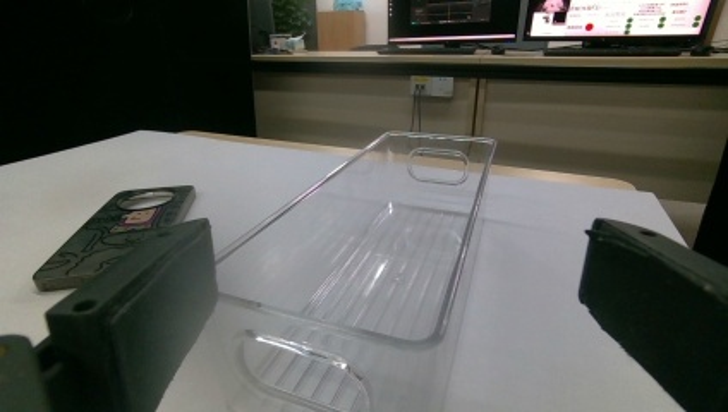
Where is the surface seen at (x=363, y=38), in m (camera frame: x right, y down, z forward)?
(-0.003, -1.553, 3.472)

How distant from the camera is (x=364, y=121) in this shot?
167.1 cm

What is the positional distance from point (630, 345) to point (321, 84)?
5.641 feet

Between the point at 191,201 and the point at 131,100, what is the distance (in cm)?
124.0

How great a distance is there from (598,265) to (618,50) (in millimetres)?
1711

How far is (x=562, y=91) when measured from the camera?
1347mm

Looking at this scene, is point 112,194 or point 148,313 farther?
point 112,194

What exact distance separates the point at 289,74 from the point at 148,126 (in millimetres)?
638

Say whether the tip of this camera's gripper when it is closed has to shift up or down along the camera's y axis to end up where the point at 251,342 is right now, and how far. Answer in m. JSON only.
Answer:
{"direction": "down", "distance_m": 0.045}

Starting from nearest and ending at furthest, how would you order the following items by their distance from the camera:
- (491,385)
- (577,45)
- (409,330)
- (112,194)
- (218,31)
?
(491,385) < (409,330) < (112,194) < (218,31) < (577,45)

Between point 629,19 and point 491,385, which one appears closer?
point 491,385

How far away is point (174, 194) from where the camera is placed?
375 millimetres

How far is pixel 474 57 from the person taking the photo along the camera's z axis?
1.371 meters

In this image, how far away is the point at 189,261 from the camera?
7.9cm

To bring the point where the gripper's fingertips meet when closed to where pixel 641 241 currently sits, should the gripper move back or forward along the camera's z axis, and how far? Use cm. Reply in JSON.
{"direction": "back", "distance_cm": 4.1}

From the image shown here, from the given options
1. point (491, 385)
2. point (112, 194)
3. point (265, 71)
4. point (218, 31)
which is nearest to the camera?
point (491, 385)

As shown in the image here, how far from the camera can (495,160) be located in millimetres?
1545

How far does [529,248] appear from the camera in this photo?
29.3cm

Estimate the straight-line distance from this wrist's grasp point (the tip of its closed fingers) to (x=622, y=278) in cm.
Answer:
5.8

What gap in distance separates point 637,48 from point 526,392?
5.536 feet

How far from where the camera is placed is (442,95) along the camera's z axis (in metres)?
1.482

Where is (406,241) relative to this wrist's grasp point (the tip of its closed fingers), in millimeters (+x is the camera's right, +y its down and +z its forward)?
(26, 23, 194)

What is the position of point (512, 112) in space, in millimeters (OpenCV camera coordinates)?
(578, -360, 1443)

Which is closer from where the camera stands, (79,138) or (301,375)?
(301,375)

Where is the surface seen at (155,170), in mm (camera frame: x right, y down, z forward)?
(-271, -45, 484)

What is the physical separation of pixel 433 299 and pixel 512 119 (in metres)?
1.387

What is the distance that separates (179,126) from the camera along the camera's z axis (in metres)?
1.581
